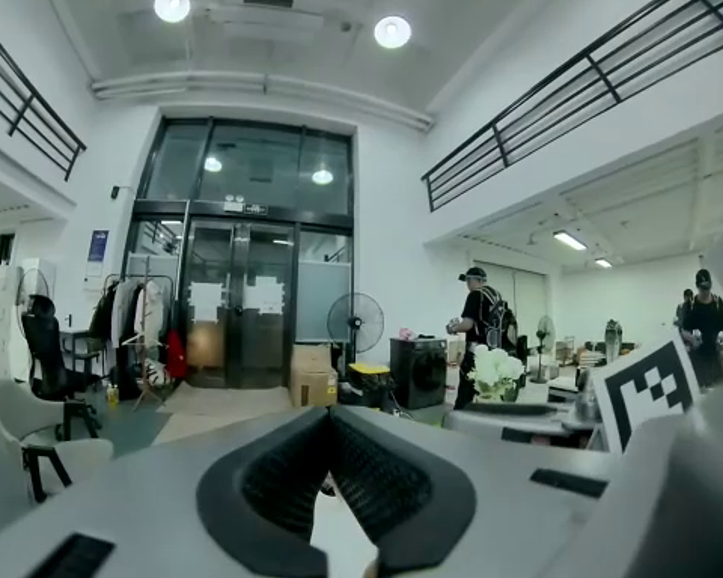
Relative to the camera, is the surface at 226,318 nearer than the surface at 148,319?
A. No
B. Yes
A
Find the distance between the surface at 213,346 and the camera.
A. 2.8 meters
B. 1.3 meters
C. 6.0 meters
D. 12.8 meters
A
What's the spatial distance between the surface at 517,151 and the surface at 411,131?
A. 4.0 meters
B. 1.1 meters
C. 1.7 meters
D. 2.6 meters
D
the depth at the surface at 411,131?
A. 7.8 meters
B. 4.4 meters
B
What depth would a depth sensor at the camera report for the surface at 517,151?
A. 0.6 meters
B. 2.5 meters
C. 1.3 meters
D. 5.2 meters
B
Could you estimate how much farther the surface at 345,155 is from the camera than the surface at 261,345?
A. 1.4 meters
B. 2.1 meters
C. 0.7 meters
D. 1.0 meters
D
